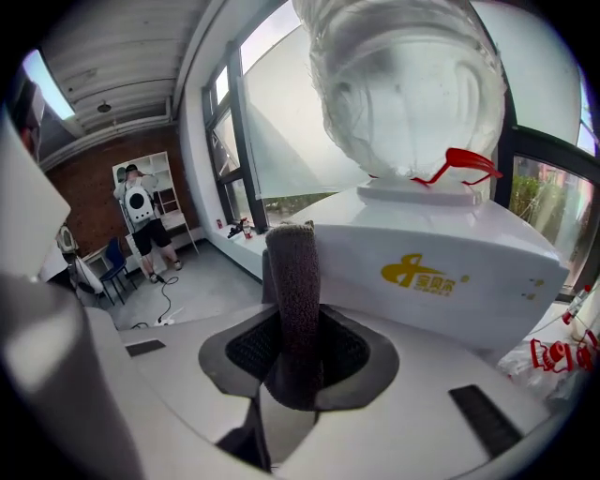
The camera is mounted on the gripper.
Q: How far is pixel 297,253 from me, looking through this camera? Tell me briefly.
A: The range from the camera to pixel 297,253 is 9.0 centimeters.
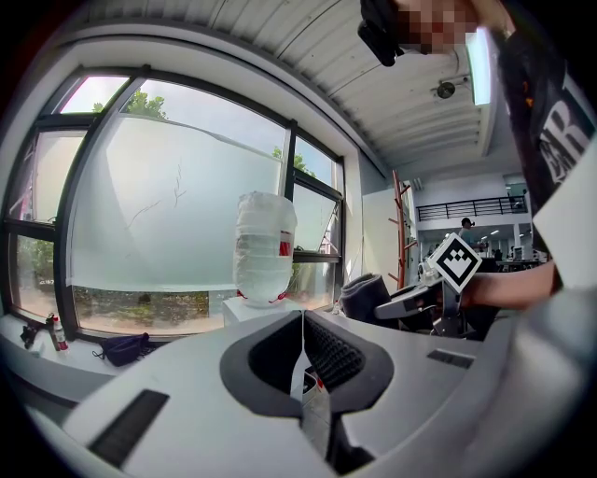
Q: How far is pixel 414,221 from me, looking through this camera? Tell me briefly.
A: The range from the camera to pixel 414,221 is 519.0 centimeters.
